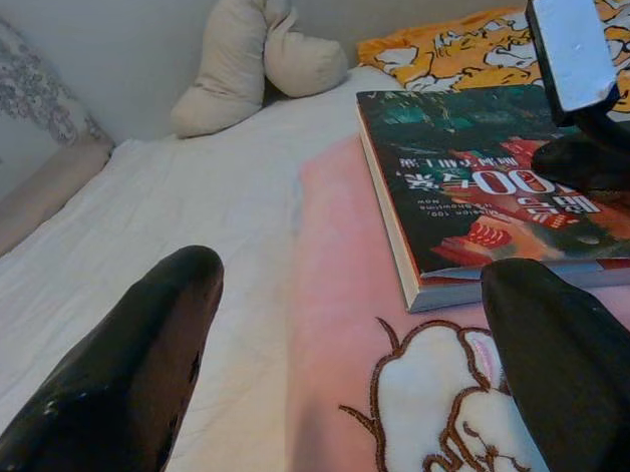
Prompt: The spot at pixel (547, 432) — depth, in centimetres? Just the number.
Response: 8

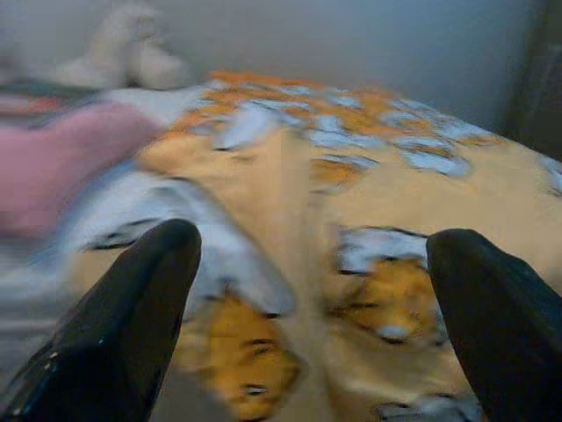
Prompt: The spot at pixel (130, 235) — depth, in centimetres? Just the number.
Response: 43

